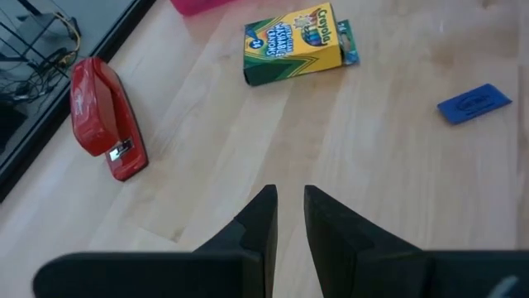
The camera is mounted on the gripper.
> Find how much the small blue eraser is above or below the end effector axis, per the wrist camera. Answer in meters. Format: JSON Positive means up.
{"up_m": 0.022}
> Would you say the small blue eraser is left or right of the gripper? Format: JSON
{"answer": "right"}
> Guess how far the green-yellow crayon box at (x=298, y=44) is from the lens. Answer in meters. Format: JSON
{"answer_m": 0.268}
> whats the distance gripper tips -> the red stapler
Answer in meters. Format: JSON
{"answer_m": 0.215}
> How far forward is the small blue eraser, measured from the fingertips along where the gripper points? Answer in meters. Format: JSON
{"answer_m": 0.116}
> Relative to the hand, does the green-yellow crayon box fall on the left or right? Format: JSON
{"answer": "right"}
